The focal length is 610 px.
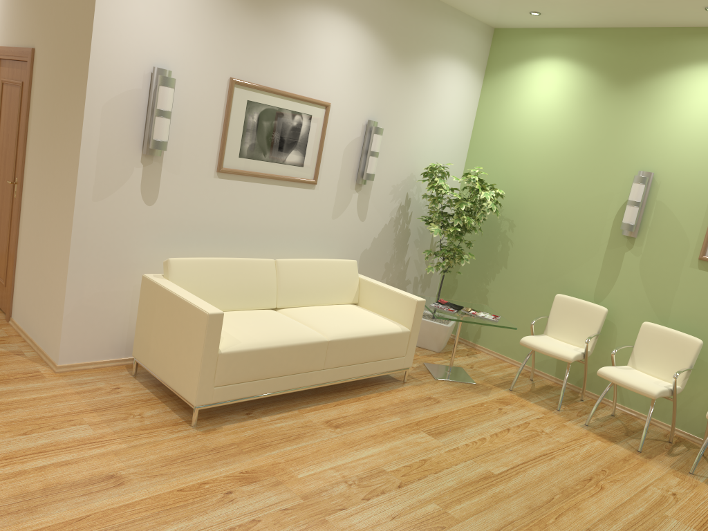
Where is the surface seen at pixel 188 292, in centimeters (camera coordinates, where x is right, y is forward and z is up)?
(-107, 396, -18)

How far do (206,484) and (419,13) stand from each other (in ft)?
14.6

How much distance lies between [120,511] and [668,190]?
4.84 metres

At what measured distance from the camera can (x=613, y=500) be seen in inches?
152

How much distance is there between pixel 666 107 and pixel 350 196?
2846mm

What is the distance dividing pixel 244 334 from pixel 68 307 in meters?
1.20

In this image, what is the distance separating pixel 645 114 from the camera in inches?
213

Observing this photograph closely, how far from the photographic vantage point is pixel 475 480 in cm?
378

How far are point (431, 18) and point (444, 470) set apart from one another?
4.11m

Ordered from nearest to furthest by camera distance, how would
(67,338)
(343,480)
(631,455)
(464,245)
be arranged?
(343,480), (67,338), (631,455), (464,245)

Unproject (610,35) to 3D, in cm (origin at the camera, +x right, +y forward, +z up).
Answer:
(235, 561, 211)

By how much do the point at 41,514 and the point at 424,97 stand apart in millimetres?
4757

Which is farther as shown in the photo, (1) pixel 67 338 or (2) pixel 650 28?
(2) pixel 650 28

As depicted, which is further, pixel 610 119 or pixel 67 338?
pixel 610 119

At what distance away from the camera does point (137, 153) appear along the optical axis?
416cm

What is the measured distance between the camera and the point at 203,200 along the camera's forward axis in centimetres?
460

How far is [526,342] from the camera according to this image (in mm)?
5383

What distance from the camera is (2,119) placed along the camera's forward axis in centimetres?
506

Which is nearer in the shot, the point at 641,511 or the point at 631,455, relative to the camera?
the point at 641,511

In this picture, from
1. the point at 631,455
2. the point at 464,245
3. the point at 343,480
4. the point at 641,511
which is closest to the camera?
the point at 343,480

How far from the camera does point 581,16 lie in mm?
5442

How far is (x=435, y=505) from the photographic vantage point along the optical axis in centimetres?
341

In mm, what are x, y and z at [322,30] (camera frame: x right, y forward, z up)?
(-254, 4952, 1896)
